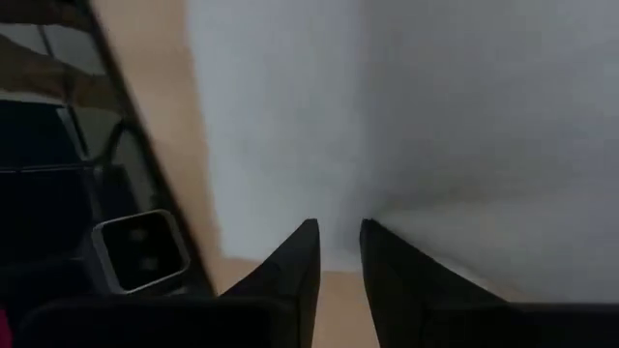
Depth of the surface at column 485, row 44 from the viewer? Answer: 10.8 cm.
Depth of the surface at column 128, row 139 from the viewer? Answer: 22.4 cm.
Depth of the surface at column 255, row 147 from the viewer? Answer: 16.9 cm.
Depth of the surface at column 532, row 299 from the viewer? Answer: 10.9 cm.
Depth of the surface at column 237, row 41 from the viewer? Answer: 16.7 cm.
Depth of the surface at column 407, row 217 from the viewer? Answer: 13.0 cm.
